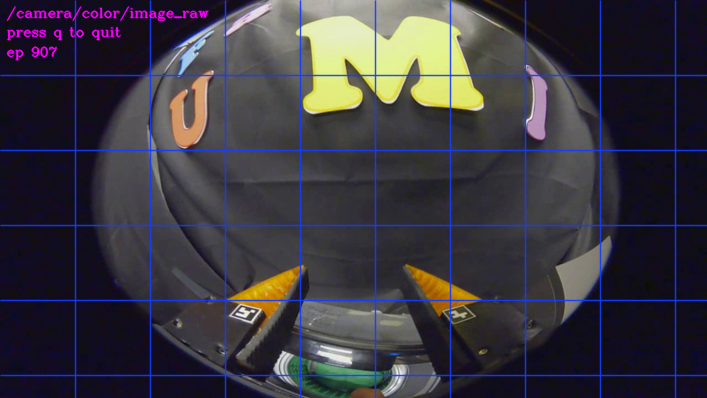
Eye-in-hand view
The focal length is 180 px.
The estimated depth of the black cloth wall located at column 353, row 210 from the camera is 36 centimeters.
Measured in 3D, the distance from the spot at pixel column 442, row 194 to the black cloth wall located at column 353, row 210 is 18 centimeters.
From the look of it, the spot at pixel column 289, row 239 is 40 centimeters from the camera.
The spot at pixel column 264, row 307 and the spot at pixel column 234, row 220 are 44 centimeters apart.
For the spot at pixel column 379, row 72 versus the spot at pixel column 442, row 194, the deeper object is the spot at pixel column 442, row 194.
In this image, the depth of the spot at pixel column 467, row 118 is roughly 26 centimeters.
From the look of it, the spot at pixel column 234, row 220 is 41 centimeters from the camera.
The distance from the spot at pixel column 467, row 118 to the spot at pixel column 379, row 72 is 19 centimeters.
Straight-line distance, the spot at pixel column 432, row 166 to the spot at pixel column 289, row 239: 37 centimeters.
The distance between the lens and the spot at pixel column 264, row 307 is 8 centimeters.
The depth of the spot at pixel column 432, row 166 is 30 centimeters.
